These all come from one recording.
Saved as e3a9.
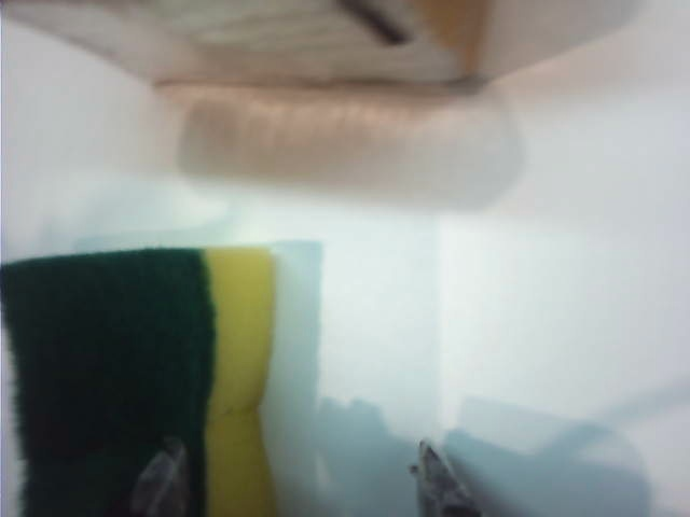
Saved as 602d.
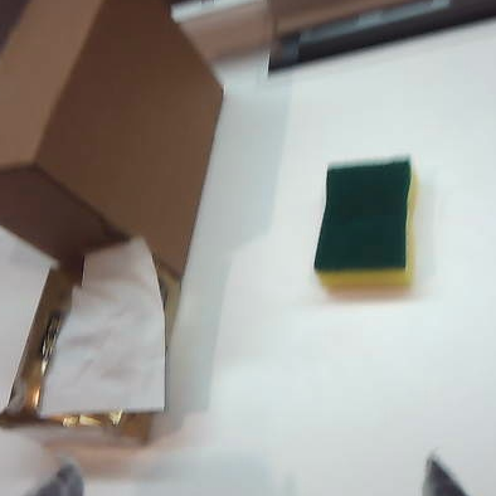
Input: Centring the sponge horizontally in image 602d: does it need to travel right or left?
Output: Left
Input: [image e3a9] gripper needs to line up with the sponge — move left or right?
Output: Left
